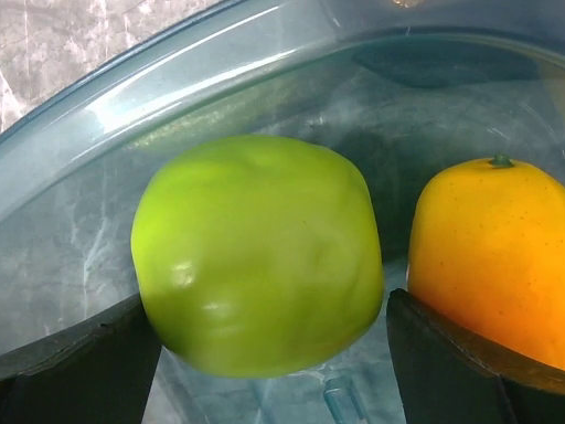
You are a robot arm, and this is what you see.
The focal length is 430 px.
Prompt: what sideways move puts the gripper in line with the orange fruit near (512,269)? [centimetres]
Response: Right 6.1 centimetres

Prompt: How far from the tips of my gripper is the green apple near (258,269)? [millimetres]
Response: Roughly 45 millimetres

